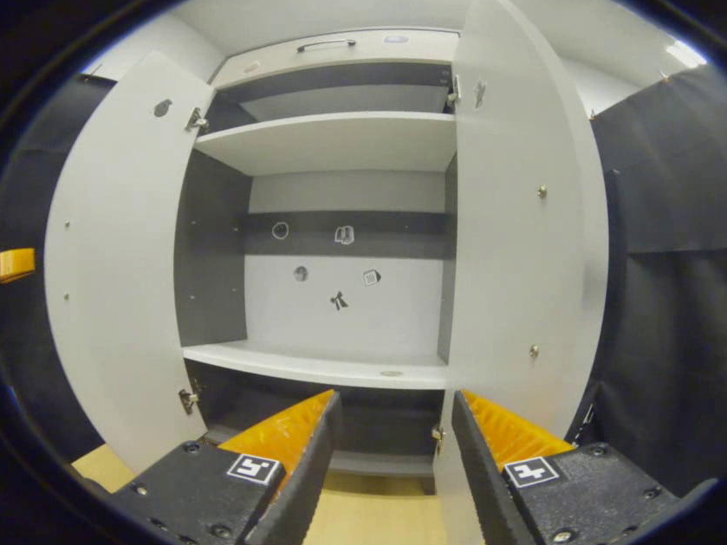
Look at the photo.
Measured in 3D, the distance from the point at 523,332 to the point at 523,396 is 45 millimetres.
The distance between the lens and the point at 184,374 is 427 millimetres.
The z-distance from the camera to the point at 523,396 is 127 millimetres.
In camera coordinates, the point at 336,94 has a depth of 478 millimetres.
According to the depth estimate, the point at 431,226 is 622 millimetres from the camera.
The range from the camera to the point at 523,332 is 141 millimetres.
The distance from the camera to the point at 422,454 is 446 millimetres.
